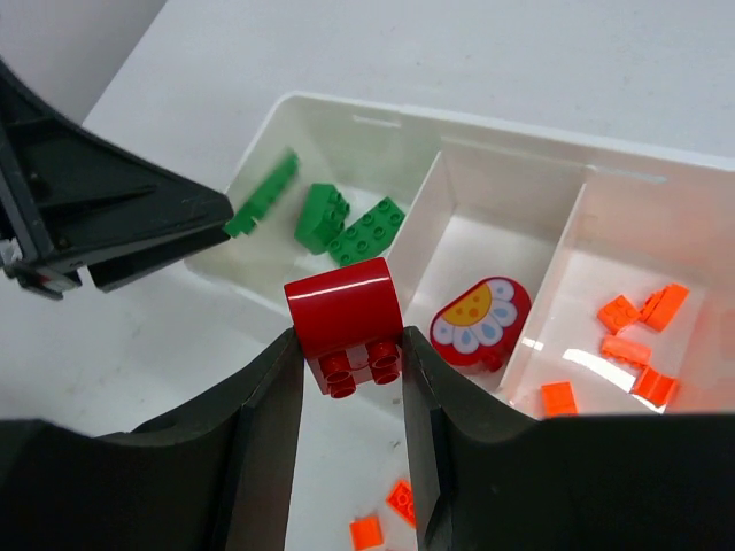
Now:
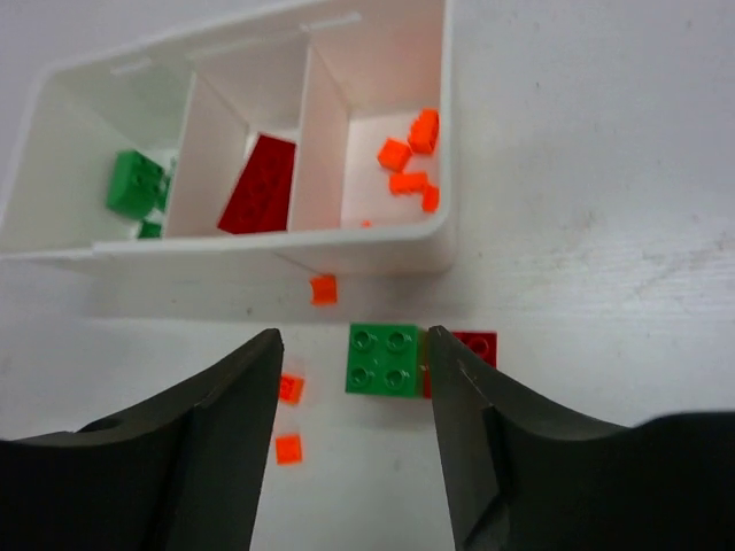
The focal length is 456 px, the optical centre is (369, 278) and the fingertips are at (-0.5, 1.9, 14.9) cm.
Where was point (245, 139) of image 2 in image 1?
[450, 217]
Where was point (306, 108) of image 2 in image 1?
[565, 233]
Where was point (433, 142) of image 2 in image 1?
[668, 321]
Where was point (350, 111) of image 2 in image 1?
[578, 240]
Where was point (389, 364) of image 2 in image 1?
out of view
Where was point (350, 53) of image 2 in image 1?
[623, 201]
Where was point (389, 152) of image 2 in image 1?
[616, 309]
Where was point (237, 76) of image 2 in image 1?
[479, 168]
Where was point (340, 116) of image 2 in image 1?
[570, 242]
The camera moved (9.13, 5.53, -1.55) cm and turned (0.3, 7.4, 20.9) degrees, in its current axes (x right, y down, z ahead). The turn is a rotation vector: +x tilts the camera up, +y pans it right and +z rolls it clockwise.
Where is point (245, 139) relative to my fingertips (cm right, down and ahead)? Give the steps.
Match in image 1: (450, 217)
Lens distortion: small
With the camera's turn undone = (450, 217) rotated by (-0.3, -7.4, -20.9) degrees = (365, 206)
Shift in x = 365 - 245 = 120 px
Pixels from centre = 365 - 369 = -4 px
Depth = (focal length · move right - pixels from centre · move ahead) / shift = (456 · 9.13 - (-4) · (-1.55)) / 120 = (4163.28 - 6.2) / 120 = 4157.08 / 120 = 34.6 cm
Right of the camera ≈ -9.5 cm
Down from the camera ≈ -10.7 cm
Offset = (right, down, depth) - fingertips = (-9.5, -10.7, 34.6) - (-0.5, 1.9, 14.9) = (-9.0, -12.6, 19.7) cm
Is that point where the fingertips would close? no
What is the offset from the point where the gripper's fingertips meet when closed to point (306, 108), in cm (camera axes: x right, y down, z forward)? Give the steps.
Match in image 1: (565, 233)
Lens distortion: small
With the camera's turn undone = (565, 233) rotated by (-0.3, -7.4, -20.9) degrees = (473, 183)
Shift in x = 473 - 306 = 167 px
Pixels from centre = 473 - 369 = 104 px
Depth = (focal length · move right - pixels from centre · move ahead) / shift = (456 · 9.13 - 104 · (-1.55)) / 167 = (4163.28 - (-161.2)) / 167 = 4324.48 / 167 = 25.9 cm
Right of the camera = (x - centre x) · depth / focal length = (306 - 369) · 25.9 / 456 = -3.6 cm
Down from the camera = (y - centre y) · depth / focal length = (108 - 278) · 25.9 / 456 = -9.7 cm
Offset = (right, down, depth) - fingertips = (-3.6, -9.7, 25.9) - (-0.5, 1.9, 14.9) = (-3.1, -11.6, 11.0) cm
Is that point where the fingertips would close? no
